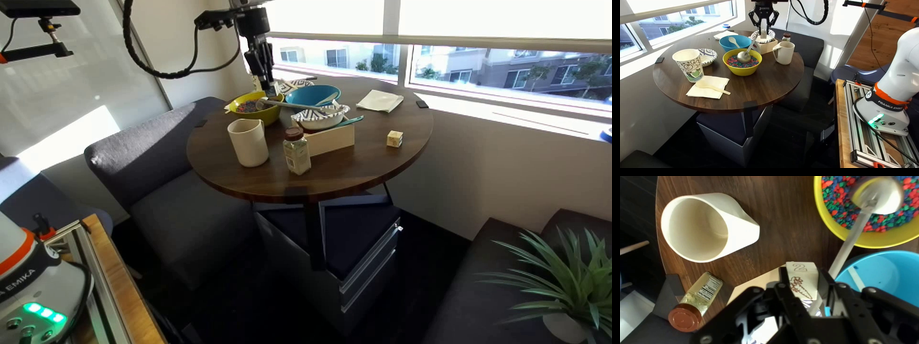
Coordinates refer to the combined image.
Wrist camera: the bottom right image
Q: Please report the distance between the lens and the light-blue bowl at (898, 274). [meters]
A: 0.304 m
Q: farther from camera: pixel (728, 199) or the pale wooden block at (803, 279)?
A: Pixel (728, 199)
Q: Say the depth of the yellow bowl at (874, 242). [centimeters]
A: 23.8 cm
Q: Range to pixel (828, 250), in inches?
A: 12.0 in
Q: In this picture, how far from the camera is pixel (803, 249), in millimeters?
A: 307 mm
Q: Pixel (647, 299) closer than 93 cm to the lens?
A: No
